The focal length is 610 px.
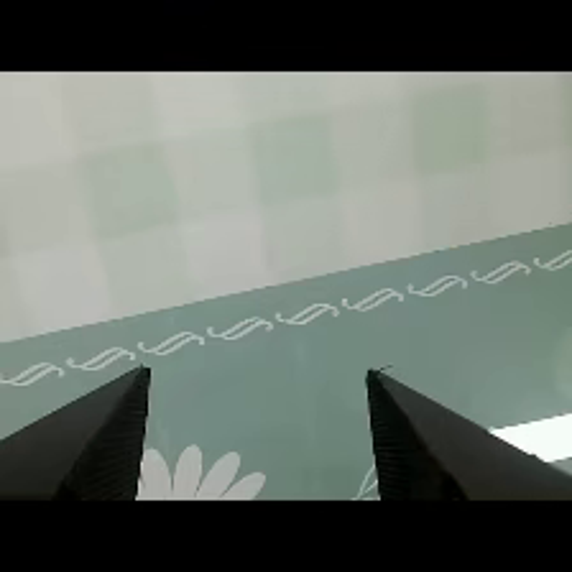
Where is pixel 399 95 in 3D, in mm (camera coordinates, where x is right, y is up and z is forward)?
(62, 94, 287)

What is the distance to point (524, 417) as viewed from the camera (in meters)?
0.345

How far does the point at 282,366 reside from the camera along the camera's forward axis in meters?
0.314

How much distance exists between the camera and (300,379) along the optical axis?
31.8 cm

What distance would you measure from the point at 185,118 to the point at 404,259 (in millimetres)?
127

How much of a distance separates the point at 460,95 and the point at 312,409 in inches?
6.79

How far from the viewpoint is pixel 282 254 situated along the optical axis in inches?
11.76

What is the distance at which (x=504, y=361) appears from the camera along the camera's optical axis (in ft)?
1.094

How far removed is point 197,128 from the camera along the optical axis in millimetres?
277

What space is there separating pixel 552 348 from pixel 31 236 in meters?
0.275

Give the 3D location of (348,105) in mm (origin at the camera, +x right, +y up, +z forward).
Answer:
(38, 88, 285)

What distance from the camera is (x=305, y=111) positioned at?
0.926 feet

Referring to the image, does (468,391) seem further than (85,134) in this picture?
Yes

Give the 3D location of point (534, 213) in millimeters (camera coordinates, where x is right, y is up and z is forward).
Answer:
(137, 42, 313)

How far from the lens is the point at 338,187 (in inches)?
11.58

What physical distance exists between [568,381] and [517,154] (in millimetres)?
133

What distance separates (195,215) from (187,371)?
0.078m

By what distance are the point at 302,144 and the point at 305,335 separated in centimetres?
9.5

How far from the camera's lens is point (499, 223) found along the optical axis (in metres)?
0.311
